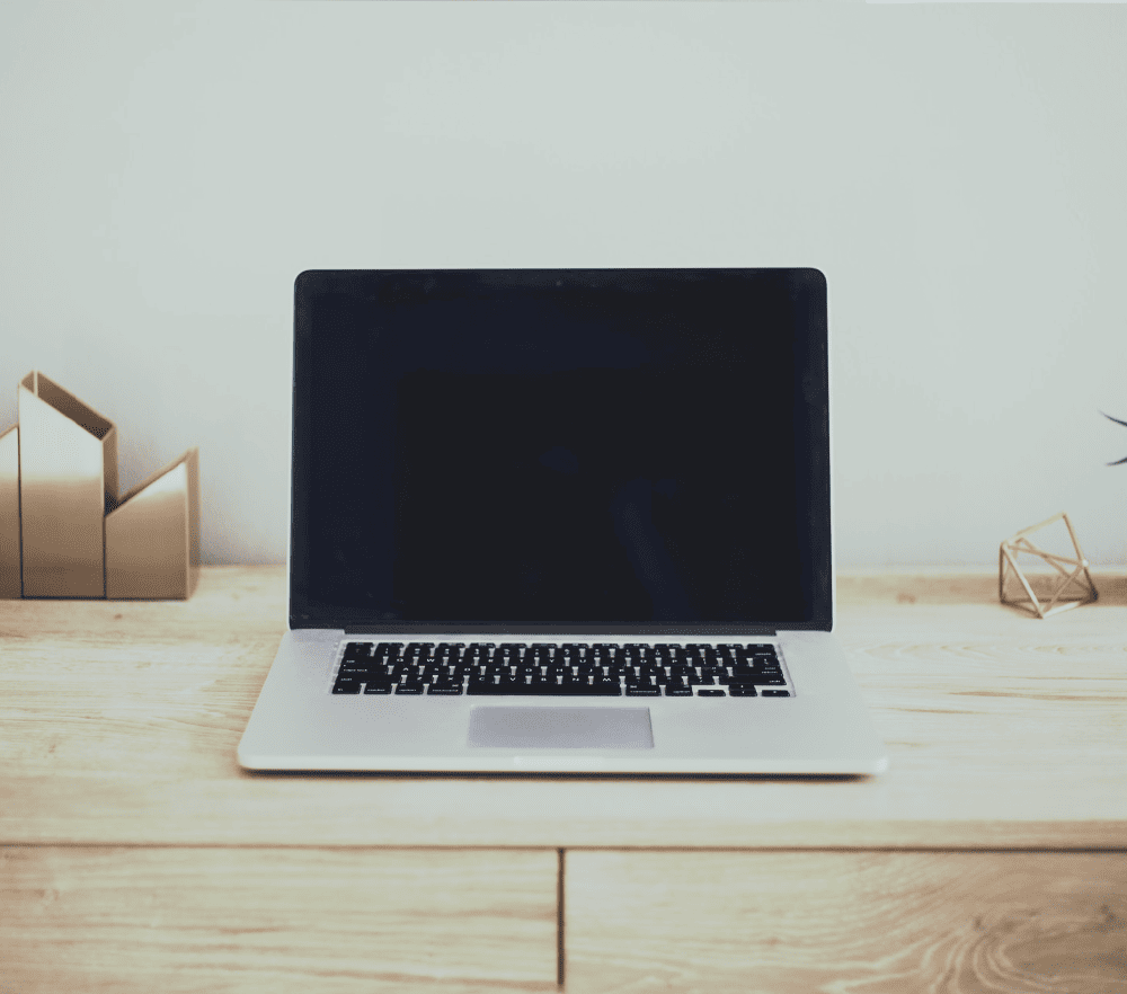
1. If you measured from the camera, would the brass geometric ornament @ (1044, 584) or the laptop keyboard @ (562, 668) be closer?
laptop keyboard
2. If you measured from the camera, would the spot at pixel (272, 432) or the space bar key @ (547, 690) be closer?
space bar key @ (547, 690)
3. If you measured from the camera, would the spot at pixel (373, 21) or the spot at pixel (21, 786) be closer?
spot at pixel (21, 786)
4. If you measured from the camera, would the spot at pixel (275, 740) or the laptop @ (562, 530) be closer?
spot at pixel (275, 740)
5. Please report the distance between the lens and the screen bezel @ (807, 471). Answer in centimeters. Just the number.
77
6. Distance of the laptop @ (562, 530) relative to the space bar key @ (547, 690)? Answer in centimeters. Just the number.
13
